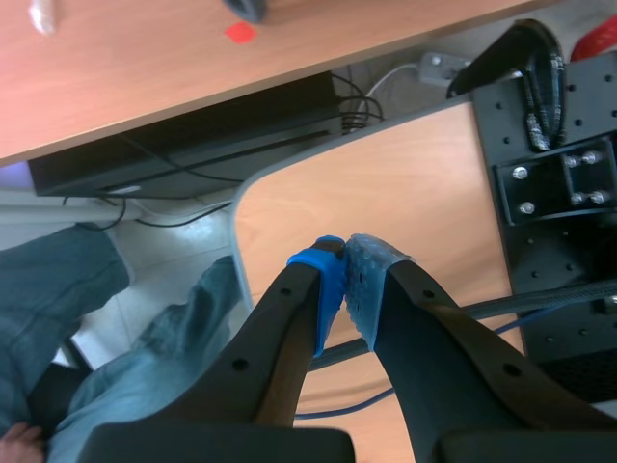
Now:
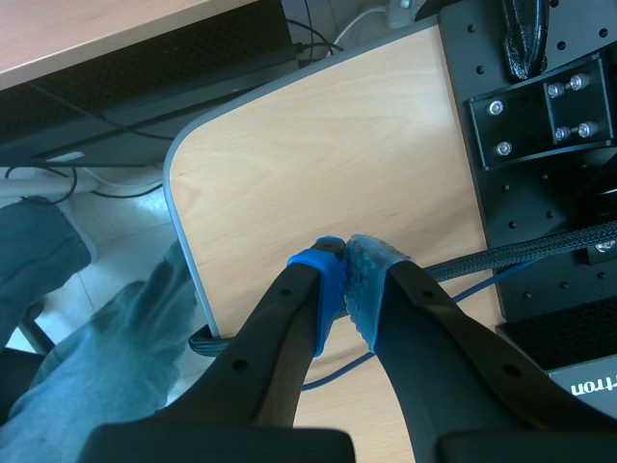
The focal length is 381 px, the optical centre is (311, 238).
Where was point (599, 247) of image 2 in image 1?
[613, 299]
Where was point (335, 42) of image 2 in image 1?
[369, 94]
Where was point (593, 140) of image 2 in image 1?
[605, 206]
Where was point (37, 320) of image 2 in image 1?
[73, 338]
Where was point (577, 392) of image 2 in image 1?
hidden
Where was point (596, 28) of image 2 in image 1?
[609, 109]
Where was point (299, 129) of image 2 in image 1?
[348, 183]
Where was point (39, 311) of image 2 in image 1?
[75, 329]
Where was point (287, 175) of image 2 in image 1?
[336, 221]
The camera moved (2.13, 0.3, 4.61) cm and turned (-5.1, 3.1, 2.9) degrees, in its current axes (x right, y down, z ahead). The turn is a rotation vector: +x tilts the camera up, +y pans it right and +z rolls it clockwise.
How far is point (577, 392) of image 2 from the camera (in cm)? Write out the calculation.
Match in image 1: hidden, so can't triangulate
Estimated depth ≈ 24.6 cm
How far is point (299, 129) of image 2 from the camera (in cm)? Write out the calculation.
Match in image 1: (348, 183)
Lens distortion: small
Corrected for the turn = (348, 183) rotated by (5.1, -3.1, -2.9) degrees = (324, 147)
Parallax in x = 324 − 299 = 25 px
Pixels from centre = 324 − 311 = 13 px
Depth = (focal length × move right − pixels from centre × move ahead) / parallax = (381 × 2.13 − 13 × 4.61) / 25 = (811.53 − 59.93) / 25 = 751.6 / 25 = 30.1 cm
